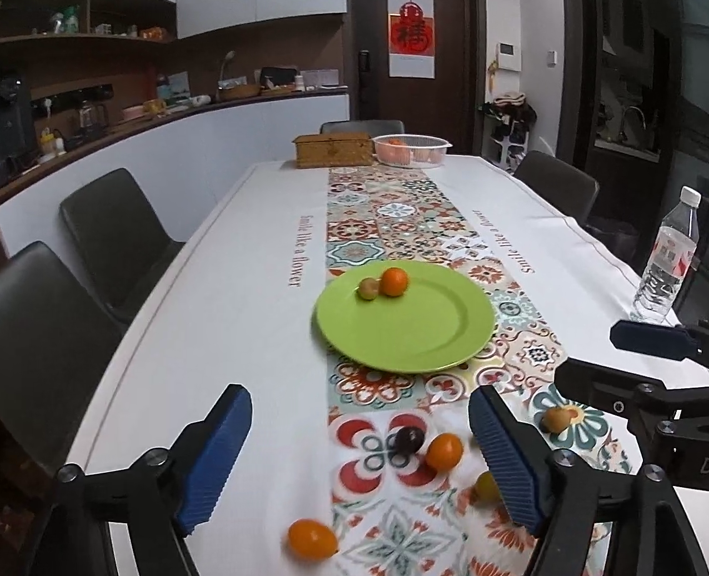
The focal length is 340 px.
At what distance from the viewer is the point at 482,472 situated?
249 millimetres

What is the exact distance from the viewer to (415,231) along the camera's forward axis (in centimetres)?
64.0

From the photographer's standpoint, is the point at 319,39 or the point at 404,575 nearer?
the point at 404,575

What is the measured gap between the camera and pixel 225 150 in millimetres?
1873

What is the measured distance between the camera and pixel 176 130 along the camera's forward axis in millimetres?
1416

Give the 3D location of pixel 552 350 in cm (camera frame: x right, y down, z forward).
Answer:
(24.2, 7.5, 36.4)

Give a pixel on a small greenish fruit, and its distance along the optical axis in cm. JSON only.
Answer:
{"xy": [369, 289], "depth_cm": 44.4}

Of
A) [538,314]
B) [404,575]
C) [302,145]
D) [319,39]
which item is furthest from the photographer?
[319,39]

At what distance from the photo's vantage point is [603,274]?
505mm

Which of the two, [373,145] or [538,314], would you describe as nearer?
[538,314]

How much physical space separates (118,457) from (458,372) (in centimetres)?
37.5

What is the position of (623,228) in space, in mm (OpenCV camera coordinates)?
(1964, -456, 1904)

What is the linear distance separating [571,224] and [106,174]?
140.9 centimetres

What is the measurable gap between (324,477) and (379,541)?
0.07 m

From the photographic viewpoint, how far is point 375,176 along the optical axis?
95.7 cm

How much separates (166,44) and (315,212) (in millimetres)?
1855

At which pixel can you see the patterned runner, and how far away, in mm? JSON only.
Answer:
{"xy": [397, 211], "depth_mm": 732}

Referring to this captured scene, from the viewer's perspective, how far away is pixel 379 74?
2086mm

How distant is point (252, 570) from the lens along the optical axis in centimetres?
18.3
